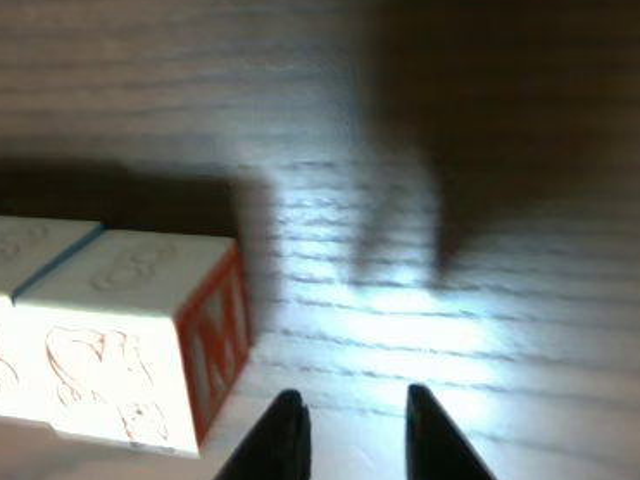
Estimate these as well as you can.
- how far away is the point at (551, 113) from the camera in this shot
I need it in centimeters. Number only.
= 9.0
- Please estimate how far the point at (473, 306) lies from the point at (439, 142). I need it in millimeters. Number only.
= 34
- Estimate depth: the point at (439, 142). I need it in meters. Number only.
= 0.097
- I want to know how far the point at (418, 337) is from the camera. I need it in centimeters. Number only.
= 11.5
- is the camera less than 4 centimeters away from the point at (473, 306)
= no
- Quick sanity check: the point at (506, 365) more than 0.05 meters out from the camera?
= yes
